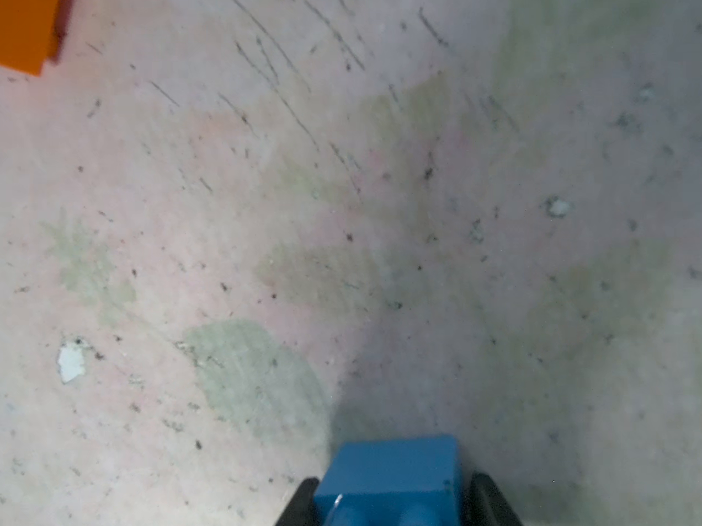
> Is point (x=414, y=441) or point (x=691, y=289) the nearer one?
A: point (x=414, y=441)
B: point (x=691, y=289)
B
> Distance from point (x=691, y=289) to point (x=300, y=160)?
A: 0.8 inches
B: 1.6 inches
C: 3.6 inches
C
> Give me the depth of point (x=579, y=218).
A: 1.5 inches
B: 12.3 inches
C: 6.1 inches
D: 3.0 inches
D
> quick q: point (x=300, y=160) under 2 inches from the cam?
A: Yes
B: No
B
